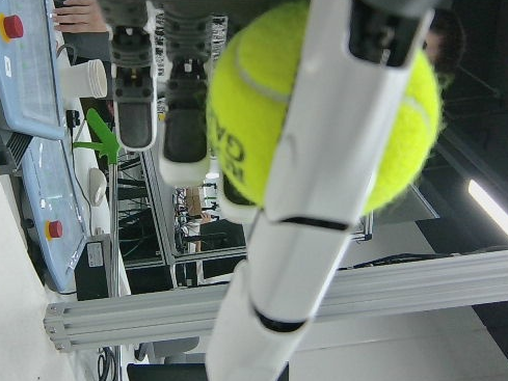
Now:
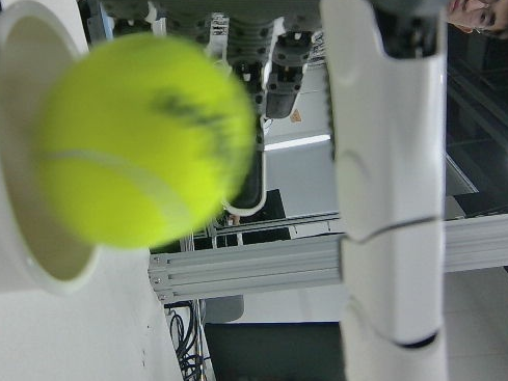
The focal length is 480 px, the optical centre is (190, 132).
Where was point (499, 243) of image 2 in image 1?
[379, 293]
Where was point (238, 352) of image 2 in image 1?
out of view
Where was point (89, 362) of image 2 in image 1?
out of view
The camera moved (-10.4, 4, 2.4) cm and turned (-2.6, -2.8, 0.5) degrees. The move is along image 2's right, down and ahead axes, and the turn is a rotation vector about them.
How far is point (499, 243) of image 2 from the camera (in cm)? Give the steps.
Match in image 1: (379, 293)
Lens distortion: small
Corrected for the turn = (379, 293) rotated by (2.6, 2.8, -0.5) degrees = (405, 270)
Shift in x = 405 - 499 = -94 px
Pixels from centre = 405 - 190 = 215 px
Depth = (focal length * move right - pixels from centre * move ahead) / shift = (480 * (-10.4) - 215 * 2.4) / (-94) = (-4992 - 516) / (-94) = -5508 / (-94) = 58.6 cm
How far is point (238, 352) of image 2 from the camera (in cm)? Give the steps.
Match in image 1: out of view, so can't triangulate
Depth by eye ≈ 99.8 cm
